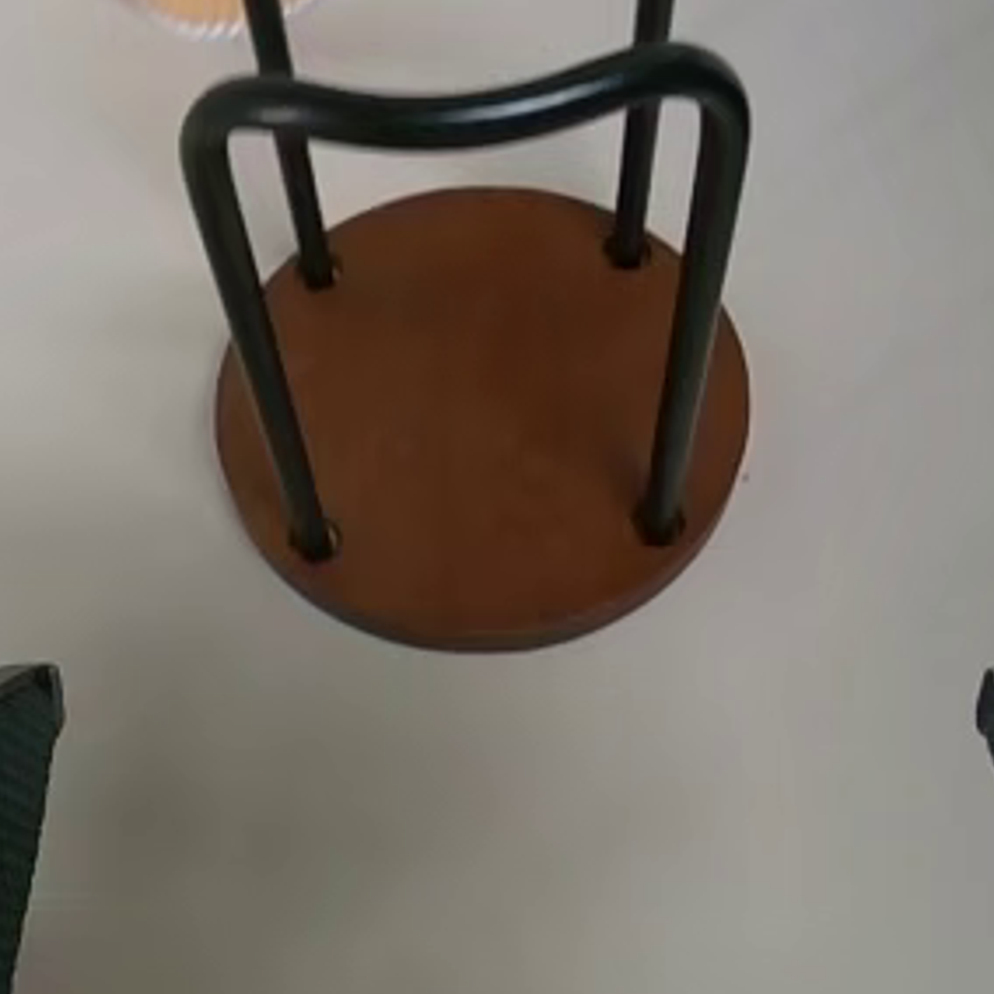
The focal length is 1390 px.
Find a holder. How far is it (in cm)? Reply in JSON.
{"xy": [484, 341], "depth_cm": 27.2}
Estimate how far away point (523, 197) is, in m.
0.288
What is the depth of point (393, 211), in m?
0.290
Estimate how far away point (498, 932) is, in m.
0.237
